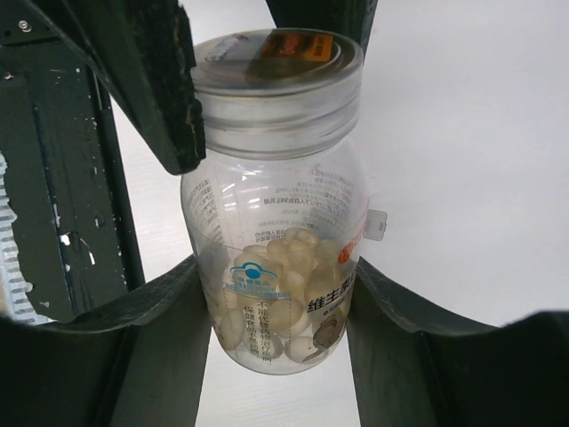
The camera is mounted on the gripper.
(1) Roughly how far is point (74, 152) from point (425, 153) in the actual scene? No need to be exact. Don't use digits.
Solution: Thirty-seven centimetres.
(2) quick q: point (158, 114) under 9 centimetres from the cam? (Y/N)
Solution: Y.
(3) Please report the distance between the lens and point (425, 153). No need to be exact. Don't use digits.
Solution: Thirty-seven centimetres.
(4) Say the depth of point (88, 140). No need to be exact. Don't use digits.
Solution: Thirty-six centimetres.
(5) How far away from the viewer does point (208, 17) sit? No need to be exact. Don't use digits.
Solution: Thirty-six centimetres.
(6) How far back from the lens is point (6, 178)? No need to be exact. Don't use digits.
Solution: Thirty-six centimetres.
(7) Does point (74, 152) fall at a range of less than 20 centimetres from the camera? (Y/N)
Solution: N.
